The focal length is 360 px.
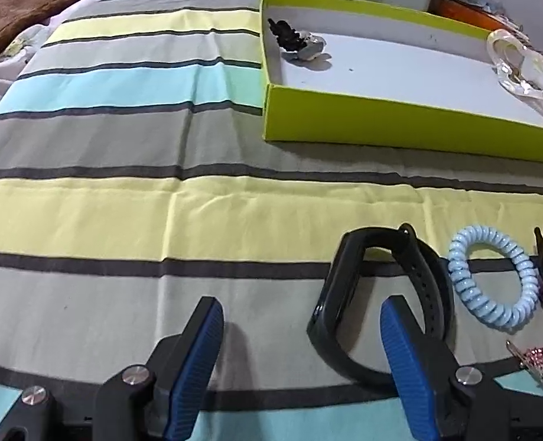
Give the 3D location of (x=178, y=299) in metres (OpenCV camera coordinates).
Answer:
(-0.036, 0.030, 0.136)

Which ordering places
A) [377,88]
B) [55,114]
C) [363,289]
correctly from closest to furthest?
1. [363,289]
2. [55,114]
3. [377,88]

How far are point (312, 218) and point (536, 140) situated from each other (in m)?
0.165

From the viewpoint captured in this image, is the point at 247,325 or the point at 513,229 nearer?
the point at 247,325

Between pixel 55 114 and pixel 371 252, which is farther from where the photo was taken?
pixel 55 114

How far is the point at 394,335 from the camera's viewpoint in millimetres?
102

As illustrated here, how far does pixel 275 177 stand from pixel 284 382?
3.78 inches

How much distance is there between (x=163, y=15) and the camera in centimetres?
28.1

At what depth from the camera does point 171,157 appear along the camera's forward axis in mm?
178

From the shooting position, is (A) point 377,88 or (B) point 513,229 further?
(A) point 377,88

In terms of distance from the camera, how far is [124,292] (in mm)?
134

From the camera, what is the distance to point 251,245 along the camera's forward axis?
0.500ft

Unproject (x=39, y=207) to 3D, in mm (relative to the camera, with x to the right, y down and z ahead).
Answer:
(-115, -6, 153)

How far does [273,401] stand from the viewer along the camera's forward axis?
0.116 meters

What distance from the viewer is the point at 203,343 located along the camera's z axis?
0.099 m

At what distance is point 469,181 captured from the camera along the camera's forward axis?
0.188 m

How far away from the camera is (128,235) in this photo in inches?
5.89

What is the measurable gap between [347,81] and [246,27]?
10.5cm

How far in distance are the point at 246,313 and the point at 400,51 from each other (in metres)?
0.254

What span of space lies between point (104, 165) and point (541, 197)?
0.854ft

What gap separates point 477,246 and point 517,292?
0.032 meters

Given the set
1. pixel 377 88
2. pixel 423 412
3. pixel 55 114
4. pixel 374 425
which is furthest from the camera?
pixel 377 88

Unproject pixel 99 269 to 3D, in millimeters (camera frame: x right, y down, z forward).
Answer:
(-72, 20, 139)
